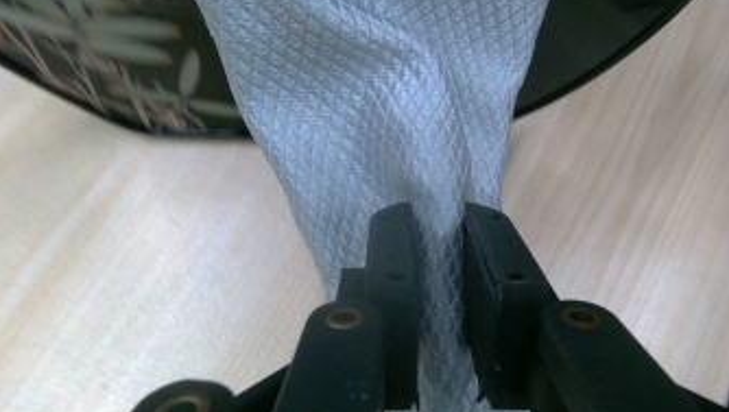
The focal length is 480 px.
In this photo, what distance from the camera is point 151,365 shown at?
0.491ft

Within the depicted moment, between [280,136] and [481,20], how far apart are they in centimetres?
4.7

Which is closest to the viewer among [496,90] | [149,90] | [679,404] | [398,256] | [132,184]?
[679,404]

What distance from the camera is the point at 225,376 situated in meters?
0.150

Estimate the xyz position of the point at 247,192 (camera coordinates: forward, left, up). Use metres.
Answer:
(0.164, 0.039, 0.004)

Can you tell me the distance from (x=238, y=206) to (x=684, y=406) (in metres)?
0.139

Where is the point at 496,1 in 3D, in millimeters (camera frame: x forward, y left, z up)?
(93, -26, 41)

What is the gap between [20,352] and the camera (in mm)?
147

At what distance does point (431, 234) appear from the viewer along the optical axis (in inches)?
3.53

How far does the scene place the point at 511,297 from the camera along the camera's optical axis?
0.223 ft

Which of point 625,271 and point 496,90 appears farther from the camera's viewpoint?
point 625,271

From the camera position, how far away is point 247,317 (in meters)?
0.155

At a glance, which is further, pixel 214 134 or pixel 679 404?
pixel 214 134

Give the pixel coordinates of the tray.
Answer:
(592, 29)

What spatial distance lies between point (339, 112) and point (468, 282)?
41mm

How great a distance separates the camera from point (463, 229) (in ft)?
0.298

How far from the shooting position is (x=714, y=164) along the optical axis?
0.181m

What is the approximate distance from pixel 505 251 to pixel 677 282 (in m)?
0.132

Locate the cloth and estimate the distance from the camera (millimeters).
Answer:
(387, 114), 90 millimeters
